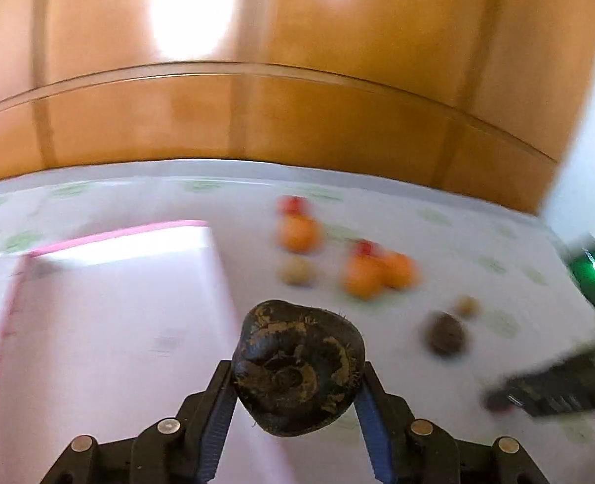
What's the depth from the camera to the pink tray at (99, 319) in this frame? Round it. 20 centimeters
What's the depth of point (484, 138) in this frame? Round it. 51 centimeters
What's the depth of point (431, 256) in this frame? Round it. 35 centimeters
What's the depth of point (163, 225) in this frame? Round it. 27 centimeters
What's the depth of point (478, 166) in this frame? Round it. 55 centimeters
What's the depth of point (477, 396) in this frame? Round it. 20 centimeters
